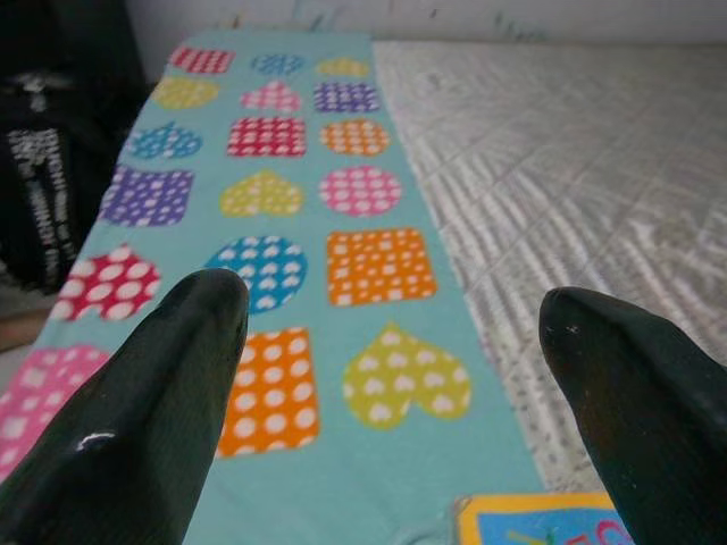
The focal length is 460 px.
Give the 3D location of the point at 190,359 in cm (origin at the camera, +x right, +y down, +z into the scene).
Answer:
(-2.7, 1.3, 6.9)

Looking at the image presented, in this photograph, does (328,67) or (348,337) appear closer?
(348,337)

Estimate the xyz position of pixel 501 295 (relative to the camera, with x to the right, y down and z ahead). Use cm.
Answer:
(15.8, 2.6, 54.9)

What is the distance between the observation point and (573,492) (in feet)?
1.231

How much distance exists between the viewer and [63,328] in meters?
0.478

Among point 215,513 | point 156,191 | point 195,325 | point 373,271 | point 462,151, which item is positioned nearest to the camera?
point 195,325

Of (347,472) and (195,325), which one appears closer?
(195,325)

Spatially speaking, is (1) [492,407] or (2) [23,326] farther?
(2) [23,326]

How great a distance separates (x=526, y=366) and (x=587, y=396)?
418 millimetres

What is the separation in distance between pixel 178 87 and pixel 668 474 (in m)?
0.999

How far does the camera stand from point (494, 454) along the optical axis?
40.3 cm

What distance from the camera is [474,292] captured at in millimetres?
551

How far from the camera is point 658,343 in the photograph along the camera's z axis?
70 millimetres

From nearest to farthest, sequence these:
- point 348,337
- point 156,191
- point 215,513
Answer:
point 215,513
point 348,337
point 156,191

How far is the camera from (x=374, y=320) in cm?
51.2

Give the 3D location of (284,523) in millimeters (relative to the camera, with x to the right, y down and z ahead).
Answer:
(-66, 194, 354)

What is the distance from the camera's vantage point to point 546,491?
1.259ft

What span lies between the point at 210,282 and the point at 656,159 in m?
0.938

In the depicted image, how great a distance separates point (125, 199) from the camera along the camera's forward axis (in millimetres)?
642

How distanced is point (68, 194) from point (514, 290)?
89.6 centimetres

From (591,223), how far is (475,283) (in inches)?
9.20

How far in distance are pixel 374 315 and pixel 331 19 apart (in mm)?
992

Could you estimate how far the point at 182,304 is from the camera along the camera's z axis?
7.9 cm
